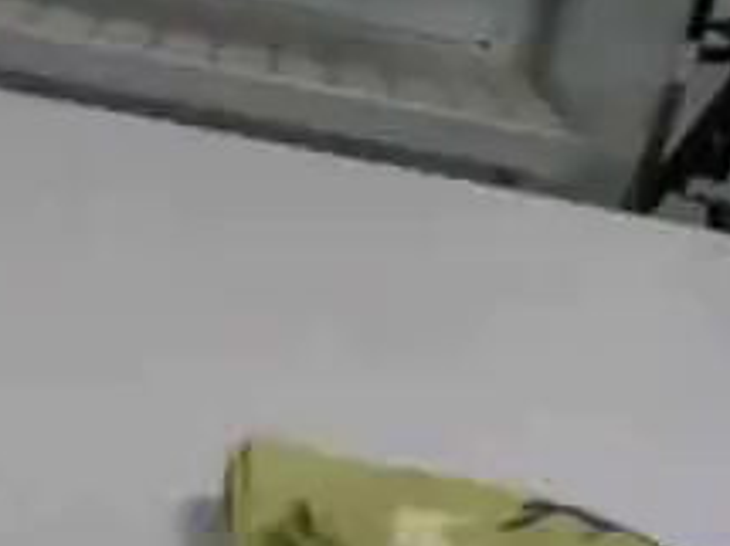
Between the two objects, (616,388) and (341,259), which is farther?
(341,259)

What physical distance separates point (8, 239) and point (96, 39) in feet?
2.207

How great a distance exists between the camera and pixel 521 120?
109.6 centimetres

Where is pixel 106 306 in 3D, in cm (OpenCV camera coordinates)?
(-8.8, 1.2, 37.6)

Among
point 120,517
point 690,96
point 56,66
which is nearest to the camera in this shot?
point 120,517

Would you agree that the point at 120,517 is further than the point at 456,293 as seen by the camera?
No

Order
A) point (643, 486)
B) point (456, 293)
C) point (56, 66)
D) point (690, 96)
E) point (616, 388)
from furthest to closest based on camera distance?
point (690, 96) → point (56, 66) → point (456, 293) → point (616, 388) → point (643, 486)

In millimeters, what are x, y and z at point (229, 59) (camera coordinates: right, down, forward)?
(-134, -204, 1109)

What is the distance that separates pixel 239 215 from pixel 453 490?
24.7 centimetres

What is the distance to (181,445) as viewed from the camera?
30.5cm

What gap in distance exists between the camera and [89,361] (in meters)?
0.337

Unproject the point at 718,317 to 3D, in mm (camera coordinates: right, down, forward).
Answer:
(155, 21, 510)

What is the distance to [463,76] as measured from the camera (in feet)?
4.016

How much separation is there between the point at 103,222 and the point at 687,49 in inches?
24.55

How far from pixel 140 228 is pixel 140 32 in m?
0.720

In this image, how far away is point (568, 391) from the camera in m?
0.397

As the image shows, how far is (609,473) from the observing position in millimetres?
347

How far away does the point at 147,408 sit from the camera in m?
0.318

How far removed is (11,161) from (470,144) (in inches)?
24.01

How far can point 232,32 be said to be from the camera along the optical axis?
3.940 ft

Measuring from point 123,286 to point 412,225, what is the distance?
0.177m

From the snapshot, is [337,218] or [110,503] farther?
[337,218]

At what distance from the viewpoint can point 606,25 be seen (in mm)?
1107
